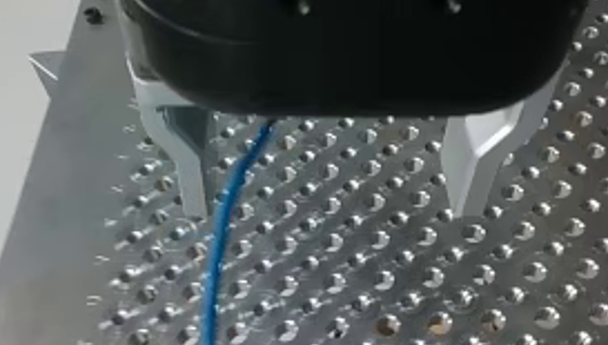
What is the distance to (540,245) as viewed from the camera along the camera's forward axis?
28.4 cm

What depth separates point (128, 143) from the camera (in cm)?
34.3

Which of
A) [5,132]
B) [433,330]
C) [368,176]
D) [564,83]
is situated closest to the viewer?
[433,330]

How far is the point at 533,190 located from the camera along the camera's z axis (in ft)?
0.99

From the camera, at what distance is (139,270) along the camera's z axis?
0.966ft

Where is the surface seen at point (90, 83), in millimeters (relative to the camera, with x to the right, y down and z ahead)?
(-121, -50, 378)

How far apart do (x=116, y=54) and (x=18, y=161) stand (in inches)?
39.87

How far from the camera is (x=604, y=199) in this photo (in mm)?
296

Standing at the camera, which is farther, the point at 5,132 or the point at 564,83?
the point at 5,132

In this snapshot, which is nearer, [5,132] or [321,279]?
[321,279]

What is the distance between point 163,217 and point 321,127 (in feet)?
0.29

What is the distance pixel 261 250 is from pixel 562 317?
123 millimetres

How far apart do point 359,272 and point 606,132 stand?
13.9 cm

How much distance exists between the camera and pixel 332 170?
0.32 meters

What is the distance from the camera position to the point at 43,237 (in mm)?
311

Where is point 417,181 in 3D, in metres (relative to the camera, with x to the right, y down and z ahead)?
(0.052, 0.004, 0.310)

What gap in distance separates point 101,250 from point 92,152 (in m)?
0.06

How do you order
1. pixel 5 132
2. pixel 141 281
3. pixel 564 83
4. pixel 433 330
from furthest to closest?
1. pixel 5 132
2. pixel 564 83
3. pixel 141 281
4. pixel 433 330

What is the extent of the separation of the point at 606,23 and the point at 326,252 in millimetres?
204

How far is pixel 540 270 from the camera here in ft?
0.91

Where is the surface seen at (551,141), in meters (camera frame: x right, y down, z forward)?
(0.114, -0.015, 0.318)

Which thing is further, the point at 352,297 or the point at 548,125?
the point at 548,125

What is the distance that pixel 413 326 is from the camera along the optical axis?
0.876 feet
